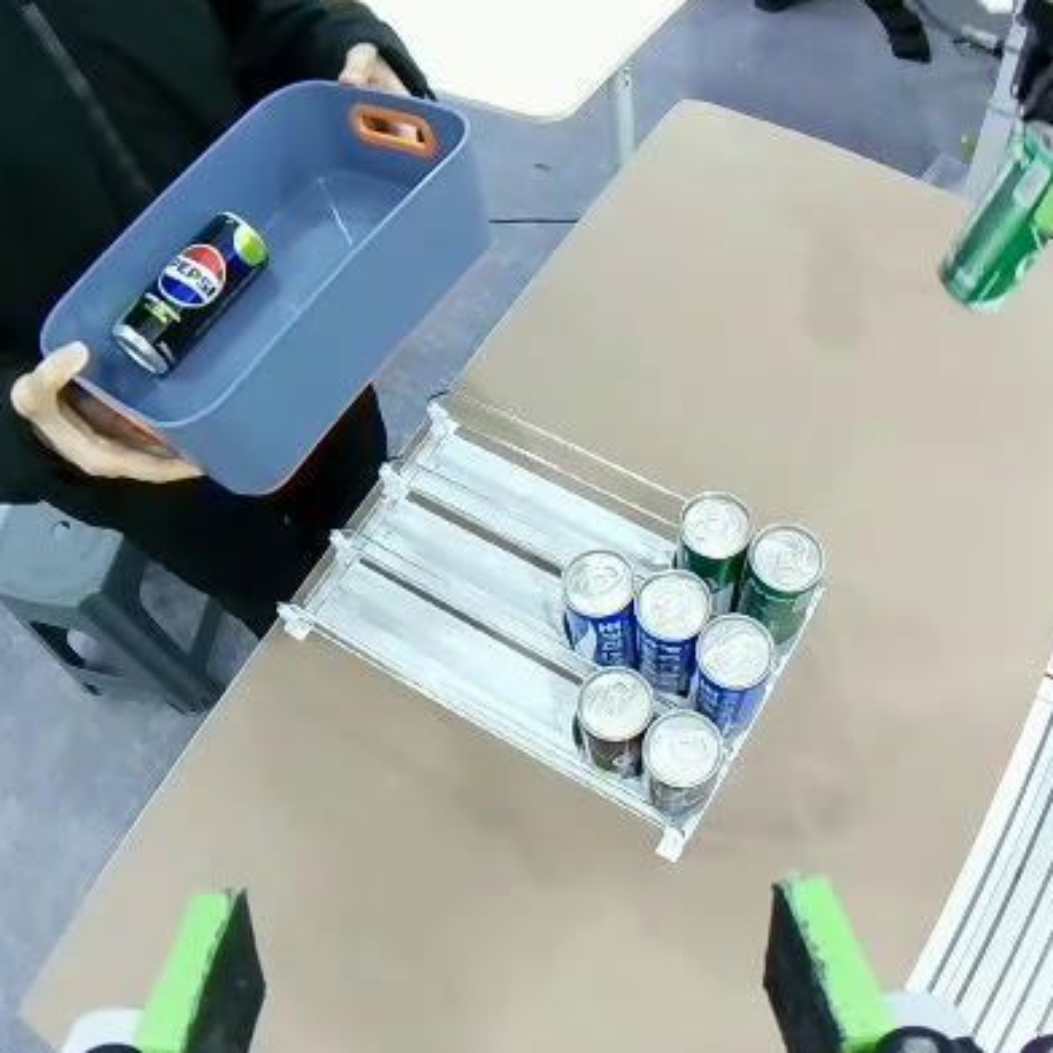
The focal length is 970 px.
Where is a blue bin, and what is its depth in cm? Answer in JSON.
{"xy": [334, 170], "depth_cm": 69.4}
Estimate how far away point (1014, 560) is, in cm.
76.5
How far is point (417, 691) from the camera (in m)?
0.782
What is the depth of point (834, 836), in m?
0.698
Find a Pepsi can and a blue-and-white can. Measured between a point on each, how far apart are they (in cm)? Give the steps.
Pepsi can: at (675, 600), depth ≈ 63.5 cm
Blue-and-white can: at (734, 648), depth ≈ 61.7 cm
Difference in the image plane ≈ 4.8 cm
Depth difference = 63.5 - 61.7 = 1.8 cm
Distance = sqrt(difference in the image plane^2 + depth difference^2) = sqrt(4.8^2 + 1.8^2) = 5.1 cm
